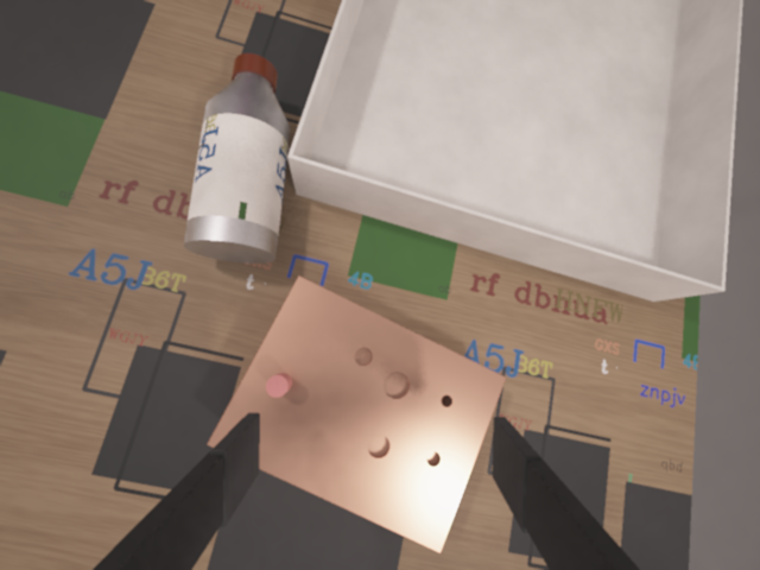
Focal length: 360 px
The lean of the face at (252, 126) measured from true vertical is 69°.
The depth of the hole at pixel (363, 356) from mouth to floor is 0.3 inches.
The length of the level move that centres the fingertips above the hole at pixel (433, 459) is 1.9 inches.
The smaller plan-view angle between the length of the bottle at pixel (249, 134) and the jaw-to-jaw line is 88°.
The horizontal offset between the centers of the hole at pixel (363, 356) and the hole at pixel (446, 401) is 2.3 inches.
